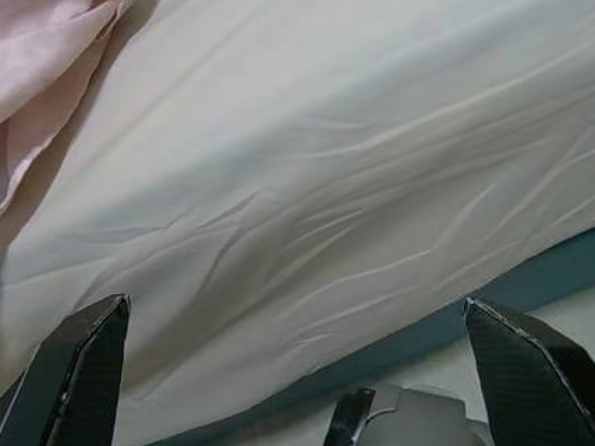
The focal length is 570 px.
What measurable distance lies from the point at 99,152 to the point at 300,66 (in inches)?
4.01

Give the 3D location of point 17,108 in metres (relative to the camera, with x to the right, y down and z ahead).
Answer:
(-0.120, -0.049, 0.235)

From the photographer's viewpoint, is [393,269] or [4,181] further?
[393,269]

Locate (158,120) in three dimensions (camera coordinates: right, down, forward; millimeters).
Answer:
(-67, -49, 267)

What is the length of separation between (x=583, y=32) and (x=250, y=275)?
18.3 centimetres

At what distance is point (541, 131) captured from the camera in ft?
0.903

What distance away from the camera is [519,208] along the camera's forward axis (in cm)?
30.5

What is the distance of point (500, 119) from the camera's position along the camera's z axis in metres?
0.266

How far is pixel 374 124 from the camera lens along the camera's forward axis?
25.9 centimetres

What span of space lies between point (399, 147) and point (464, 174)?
0.124 ft

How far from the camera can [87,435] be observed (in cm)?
7.9

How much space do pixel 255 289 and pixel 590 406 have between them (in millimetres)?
216

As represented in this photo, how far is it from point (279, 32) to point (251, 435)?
461 mm

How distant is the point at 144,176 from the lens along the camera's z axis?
0.841 feet

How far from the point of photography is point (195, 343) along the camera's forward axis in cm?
30.3

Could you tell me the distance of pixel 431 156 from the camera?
0.873 ft

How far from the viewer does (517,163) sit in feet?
0.934

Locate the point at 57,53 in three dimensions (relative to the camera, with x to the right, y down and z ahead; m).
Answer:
(-0.108, -0.076, 0.250)

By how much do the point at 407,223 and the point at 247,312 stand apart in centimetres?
9.4

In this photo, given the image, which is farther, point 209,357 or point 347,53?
point 209,357

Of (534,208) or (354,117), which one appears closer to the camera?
(354,117)
